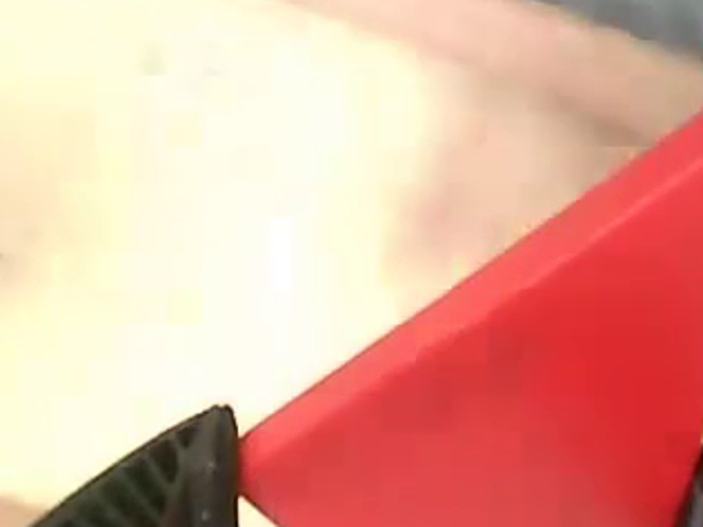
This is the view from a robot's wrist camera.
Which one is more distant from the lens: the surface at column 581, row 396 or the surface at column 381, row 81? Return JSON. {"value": "surface at column 381, row 81"}
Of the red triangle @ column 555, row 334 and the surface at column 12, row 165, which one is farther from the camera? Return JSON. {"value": "surface at column 12, row 165"}
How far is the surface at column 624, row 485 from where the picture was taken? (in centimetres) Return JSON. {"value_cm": 12.0}
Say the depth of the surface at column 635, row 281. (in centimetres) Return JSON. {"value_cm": 10.7}
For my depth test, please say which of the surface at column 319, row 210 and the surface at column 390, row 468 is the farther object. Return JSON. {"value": "surface at column 319, row 210"}
